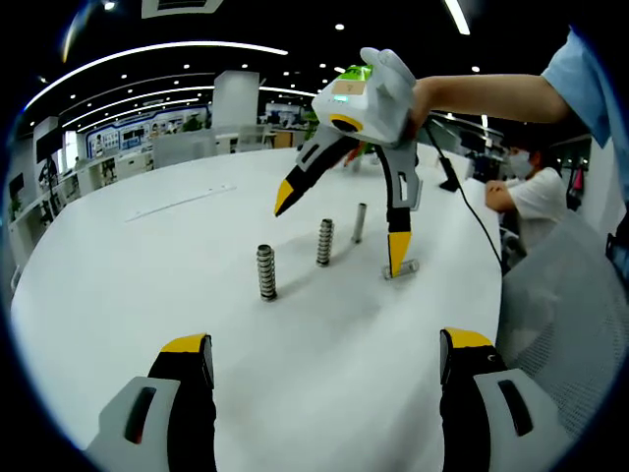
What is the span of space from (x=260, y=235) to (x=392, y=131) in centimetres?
23.1

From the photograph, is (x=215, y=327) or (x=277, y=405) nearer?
(x=277, y=405)

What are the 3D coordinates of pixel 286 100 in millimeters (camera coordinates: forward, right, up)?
(5271, -1114, 4191)

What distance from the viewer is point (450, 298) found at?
216mm

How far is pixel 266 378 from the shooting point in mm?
128

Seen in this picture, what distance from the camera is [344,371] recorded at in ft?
0.460

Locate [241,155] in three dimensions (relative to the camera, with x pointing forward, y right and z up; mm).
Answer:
(923, -406, 413)

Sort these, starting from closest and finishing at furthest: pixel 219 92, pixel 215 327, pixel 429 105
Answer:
1. pixel 215 327
2. pixel 429 105
3. pixel 219 92

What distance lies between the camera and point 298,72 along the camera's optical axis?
14.587 feet

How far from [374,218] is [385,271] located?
17.1 centimetres

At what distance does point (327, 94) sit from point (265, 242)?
0.212 metres

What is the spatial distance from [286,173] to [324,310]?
535mm

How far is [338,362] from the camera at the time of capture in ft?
0.482

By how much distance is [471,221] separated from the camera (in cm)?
45.7

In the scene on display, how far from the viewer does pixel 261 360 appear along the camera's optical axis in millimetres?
141

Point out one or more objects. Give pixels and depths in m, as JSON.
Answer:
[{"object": "bare pin", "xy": [360, 222], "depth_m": 0.294}]

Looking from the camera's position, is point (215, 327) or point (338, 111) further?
point (215, 327)

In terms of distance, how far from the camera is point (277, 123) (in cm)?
531.5
